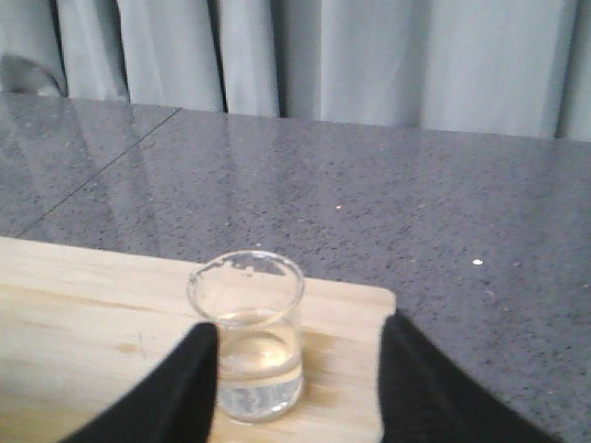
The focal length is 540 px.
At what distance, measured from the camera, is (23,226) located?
41.9cm

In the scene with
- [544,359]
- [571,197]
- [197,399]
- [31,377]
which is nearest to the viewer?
[197,399]

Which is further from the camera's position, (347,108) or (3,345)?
(347,108)

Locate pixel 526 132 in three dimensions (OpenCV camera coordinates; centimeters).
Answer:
(24.4, -9.4, 56.7)

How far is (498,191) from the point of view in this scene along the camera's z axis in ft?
1.52

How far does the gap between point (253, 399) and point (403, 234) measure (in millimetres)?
211

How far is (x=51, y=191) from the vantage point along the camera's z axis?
468 millimetres

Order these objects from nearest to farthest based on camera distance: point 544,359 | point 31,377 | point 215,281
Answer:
point 215,281 → point 31,377 → point 544,359

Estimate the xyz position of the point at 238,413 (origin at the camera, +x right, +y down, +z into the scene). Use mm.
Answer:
(-24, 83, 235)

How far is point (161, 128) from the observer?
0.59 meters

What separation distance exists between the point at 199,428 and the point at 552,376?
0.811 ft

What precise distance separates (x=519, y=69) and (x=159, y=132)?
0.38 metres

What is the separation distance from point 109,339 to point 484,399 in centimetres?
24.1

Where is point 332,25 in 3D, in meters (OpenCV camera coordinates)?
(0.038, -0.201, 0.551)

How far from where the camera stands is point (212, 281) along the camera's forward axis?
0.24 meters

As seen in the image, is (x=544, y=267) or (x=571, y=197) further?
(x=571, y=197)

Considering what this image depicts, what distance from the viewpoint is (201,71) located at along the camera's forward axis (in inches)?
24.42

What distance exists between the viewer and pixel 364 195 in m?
0.46

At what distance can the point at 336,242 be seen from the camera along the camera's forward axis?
0.40 metres

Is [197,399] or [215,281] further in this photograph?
[215,281]

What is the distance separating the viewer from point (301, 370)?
25.1cm

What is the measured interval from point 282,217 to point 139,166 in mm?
168

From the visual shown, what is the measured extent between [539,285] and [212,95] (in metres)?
0.43
